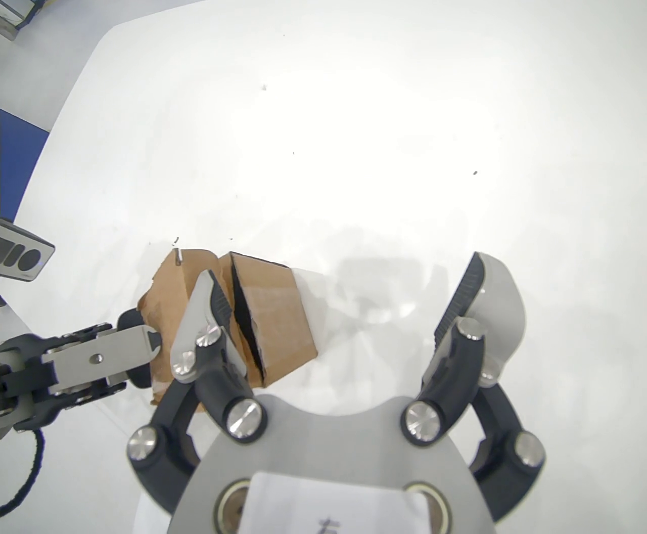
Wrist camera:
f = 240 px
* **the seam gaping at (242, 314) distance to camera:** 6in
* **depth at the spot at (142, 223):** 12in
* **the spot at (290, 94)/the spot at (544, 181) closer to camera:** the spot at (544, 181)
* **depth at the spot at (336, 132):** 10in
* **closer: the spot at (532, 429) or the spot at (396, 416):** the spot at (396, 416)
* **the seam gaping at (242, 314) ↔ the spot at (532, 429) distance:** 8in
* **camera-to-spot at (196, 179) distance:** 11in
